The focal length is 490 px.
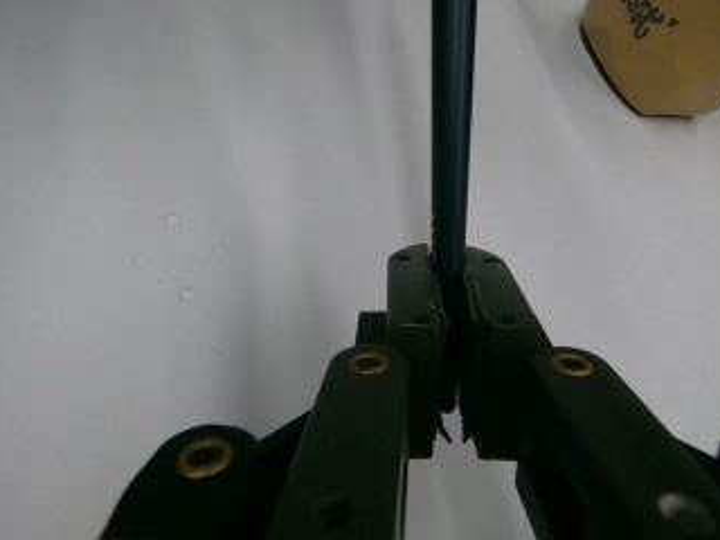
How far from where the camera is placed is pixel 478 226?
0.538ft

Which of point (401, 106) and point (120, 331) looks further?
point (401, 106)

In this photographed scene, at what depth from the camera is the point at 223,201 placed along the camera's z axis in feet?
0.470

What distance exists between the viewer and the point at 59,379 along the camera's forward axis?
0.370 feet

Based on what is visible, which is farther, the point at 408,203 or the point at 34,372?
the point at 408,203

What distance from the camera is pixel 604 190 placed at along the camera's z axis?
19.1cm

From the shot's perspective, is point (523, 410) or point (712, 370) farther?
point (712, 370)

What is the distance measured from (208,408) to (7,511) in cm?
4.0

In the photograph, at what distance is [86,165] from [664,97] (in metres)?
0.231

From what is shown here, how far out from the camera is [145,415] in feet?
0.372

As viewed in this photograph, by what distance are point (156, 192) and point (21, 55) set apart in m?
0.059

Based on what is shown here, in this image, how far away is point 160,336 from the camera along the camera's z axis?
0.401 ft

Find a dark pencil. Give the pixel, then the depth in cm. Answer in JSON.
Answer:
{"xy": [453, 124], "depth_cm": 7.3}

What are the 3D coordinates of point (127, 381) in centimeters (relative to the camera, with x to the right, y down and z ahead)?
(-5.3, 2.5, 11.6)

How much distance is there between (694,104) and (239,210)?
8.35 inches

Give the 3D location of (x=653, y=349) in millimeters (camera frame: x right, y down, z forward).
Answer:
(101, 27, 160)

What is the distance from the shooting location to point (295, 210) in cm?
14.8

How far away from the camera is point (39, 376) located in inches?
4.41
